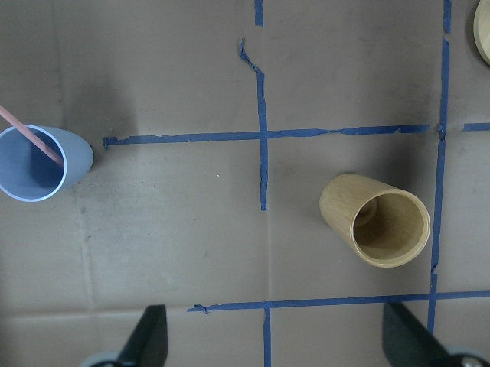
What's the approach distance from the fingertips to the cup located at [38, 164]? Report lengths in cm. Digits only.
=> 27.0
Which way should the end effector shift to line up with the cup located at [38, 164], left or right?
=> left
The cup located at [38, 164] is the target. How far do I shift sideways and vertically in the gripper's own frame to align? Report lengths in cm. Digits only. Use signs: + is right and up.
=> (-26.2, 5.6)
